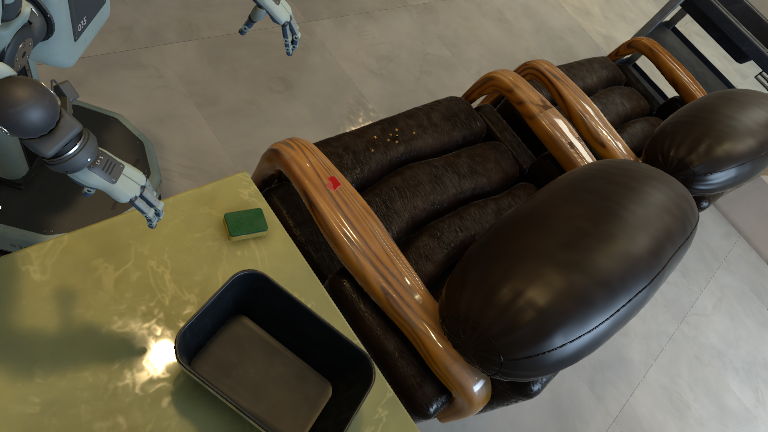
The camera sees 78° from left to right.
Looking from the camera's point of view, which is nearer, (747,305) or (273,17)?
(273,17)

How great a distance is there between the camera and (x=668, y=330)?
8.071 ft

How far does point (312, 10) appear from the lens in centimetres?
259.4

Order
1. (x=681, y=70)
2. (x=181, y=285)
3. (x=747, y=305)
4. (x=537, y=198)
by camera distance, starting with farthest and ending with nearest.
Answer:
(x=747, y=305)
(x=681, y=70)
(x=537, y=198)
(x=181, y=285)

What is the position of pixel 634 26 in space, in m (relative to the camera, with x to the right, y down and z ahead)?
(2.285, -1.729, 4.307)

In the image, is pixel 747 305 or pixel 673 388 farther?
pixel 747 305

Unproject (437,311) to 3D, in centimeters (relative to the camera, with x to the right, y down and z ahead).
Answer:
(13.4, 24.0, 118.5)

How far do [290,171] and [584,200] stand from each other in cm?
76.7

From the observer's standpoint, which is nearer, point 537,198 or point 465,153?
point 537,198

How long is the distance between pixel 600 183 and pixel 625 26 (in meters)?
3.705

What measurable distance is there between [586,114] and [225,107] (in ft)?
4.997

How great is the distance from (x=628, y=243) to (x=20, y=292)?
1300 millimetres

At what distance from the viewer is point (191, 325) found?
0.866 meters

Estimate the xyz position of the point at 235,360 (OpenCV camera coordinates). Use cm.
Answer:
(-32.0, 31.1, 101.6)

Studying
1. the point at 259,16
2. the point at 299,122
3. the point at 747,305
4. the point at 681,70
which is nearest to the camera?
the point at 259,16

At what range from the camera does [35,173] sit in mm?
1351

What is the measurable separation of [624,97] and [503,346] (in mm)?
2103

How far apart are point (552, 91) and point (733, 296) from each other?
6.251 feet

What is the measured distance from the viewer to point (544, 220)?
1.155 m

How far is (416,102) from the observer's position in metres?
2.560

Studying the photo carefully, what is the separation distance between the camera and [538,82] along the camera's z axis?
2.067 metres

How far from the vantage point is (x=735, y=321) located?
272.6 cm

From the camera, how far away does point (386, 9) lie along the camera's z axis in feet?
9.450
